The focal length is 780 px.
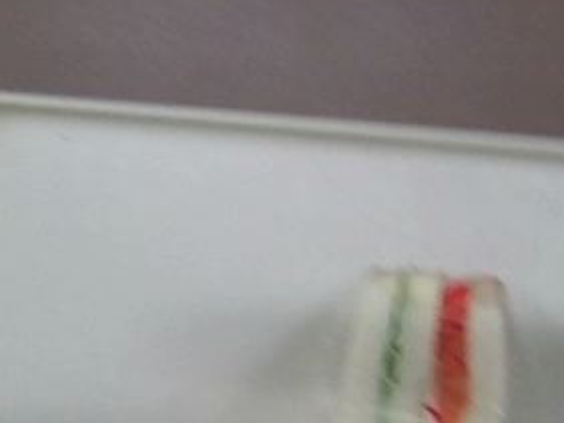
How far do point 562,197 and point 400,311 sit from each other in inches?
3.00

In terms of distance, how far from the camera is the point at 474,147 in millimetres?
273

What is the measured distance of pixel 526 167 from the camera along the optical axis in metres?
0.270

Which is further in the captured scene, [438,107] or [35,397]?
[35,397]

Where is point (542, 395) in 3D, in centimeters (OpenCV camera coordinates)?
(9.4, 6.7, 27.2)

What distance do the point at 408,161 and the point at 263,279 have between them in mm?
67

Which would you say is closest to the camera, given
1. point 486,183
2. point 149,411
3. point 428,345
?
point 428,345

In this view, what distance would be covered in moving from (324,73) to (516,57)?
0.066 m

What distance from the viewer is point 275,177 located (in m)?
0.282

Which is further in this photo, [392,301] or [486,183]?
[486,183]

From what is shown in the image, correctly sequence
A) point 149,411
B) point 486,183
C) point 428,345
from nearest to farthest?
point 428,345
point 486,183
point 149,411

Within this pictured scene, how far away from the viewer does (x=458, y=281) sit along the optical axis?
0.265 metres

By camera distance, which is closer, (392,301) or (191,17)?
(392,301)

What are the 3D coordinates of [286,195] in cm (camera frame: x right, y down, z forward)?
(0.2, -0.5, 28.2)

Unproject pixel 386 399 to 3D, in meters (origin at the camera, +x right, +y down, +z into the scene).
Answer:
(0.031, 0.056, 0.225)

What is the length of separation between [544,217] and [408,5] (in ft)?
0.285

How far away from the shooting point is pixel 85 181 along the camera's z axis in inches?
11.48

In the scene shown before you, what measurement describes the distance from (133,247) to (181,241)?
0.018 meters

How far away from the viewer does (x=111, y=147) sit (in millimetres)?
290

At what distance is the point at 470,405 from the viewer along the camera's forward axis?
0.222m

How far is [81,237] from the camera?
293mm

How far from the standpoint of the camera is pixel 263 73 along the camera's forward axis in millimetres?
282
